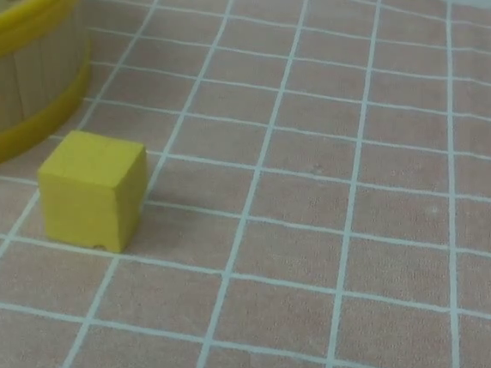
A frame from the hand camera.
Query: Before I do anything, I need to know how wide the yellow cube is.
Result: roughly 4.4 cm
